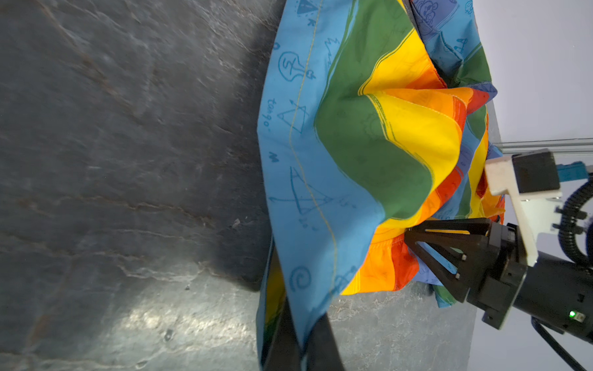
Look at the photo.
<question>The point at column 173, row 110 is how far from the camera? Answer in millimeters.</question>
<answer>116</answer>
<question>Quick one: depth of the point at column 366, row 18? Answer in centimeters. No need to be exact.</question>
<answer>18</answer>
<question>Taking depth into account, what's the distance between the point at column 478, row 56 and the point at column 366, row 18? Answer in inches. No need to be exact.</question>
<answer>8</answer>
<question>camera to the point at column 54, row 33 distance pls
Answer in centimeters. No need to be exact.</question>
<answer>9</answer>
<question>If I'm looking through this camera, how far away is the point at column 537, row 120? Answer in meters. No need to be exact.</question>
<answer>0.64</answer>
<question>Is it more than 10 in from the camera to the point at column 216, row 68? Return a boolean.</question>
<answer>false</answer>
